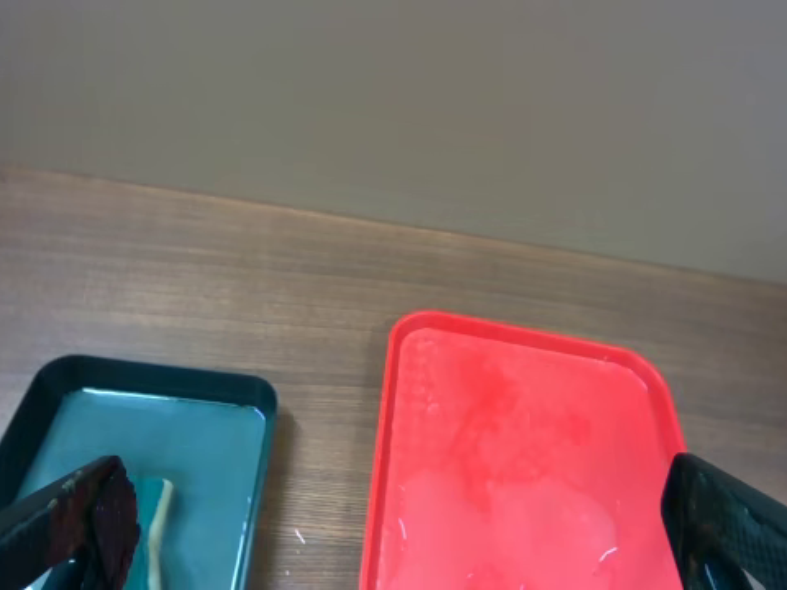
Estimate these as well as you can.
Q: Lateral offset direction of the red tray seen at (532, 443) relative to the TCP: left or right?
1: left 2: right
A: 2: right
Q: how far ahead of the gripper tips is the red tray seen at (532, 443) along its axis
1: 57 millimeters 2: 177 millimeters 3: 101 millimeters 4: 313 millimeters
A: 4: 313 millimeters
